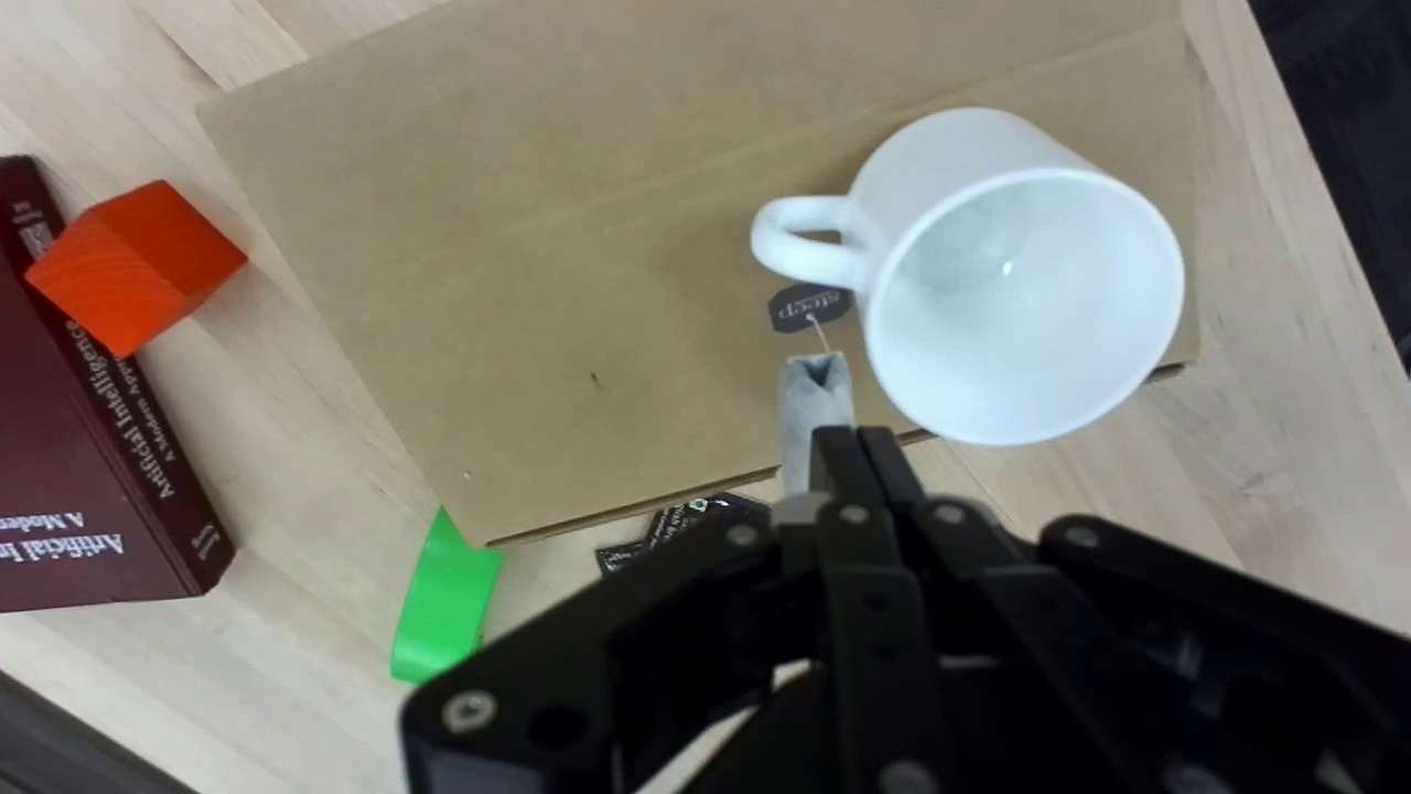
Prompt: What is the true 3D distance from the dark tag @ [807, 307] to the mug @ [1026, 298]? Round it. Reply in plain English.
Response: About 8 centimetres.

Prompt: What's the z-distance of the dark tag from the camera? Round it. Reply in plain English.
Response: 30 centimetres from the camera.

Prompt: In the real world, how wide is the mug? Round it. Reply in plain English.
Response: Probably around 7 centimetres.

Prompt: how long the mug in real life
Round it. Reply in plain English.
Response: Approximately 11 centimetres.

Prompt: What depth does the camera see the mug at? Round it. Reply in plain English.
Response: About 26 centimetres.

